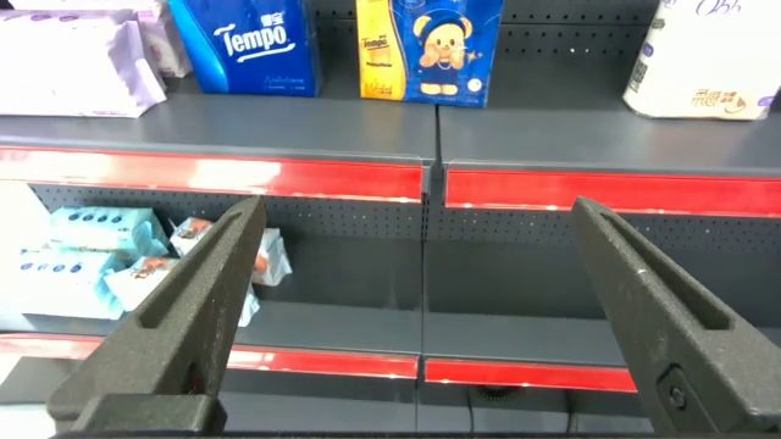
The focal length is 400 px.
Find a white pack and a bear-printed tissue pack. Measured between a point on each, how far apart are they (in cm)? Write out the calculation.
White pack: at (77, 72), depth ≈ 46.1 cm
Bear-printed tissue pack: at (427, 38), depth ≈ 45.3 cm
Difference across the image ≈ 41.0 cm
Depth difference = 46.1 - 45.3 = 0.8 cm
Distance = √(difference across the image² + depth difference²) = √(41.0² + 0.8²) = 41.0 cm
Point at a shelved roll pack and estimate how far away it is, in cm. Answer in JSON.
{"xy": [705, 74], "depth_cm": 44.7}
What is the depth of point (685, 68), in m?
0.445
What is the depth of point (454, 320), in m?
0.754
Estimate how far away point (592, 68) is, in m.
0.594
